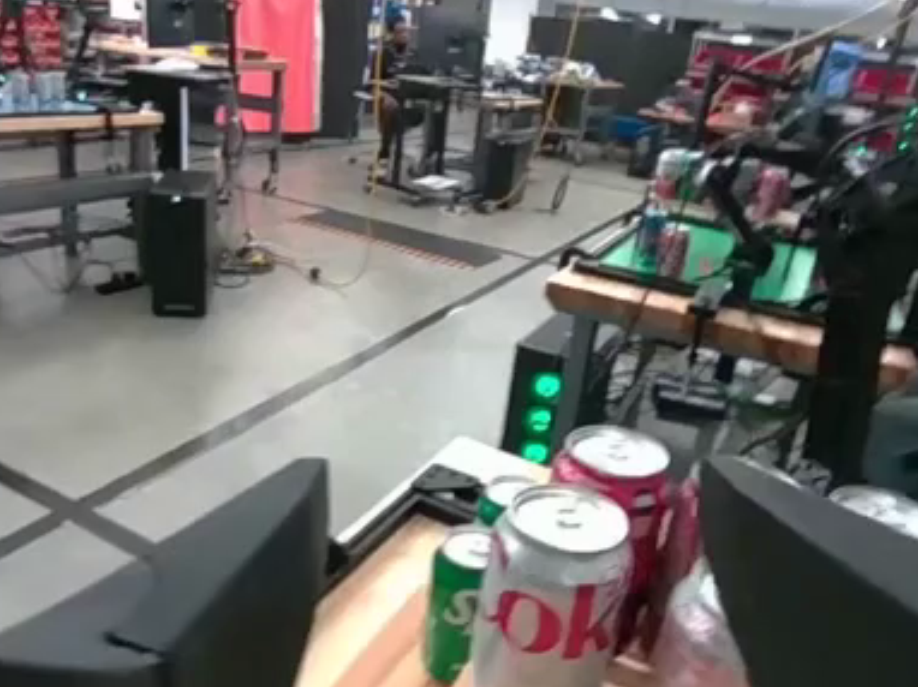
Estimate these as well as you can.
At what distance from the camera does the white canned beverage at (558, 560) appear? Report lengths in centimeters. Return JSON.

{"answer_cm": 33.0}

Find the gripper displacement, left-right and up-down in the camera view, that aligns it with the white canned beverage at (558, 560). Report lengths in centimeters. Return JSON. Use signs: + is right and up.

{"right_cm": 3.5, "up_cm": -13.7}

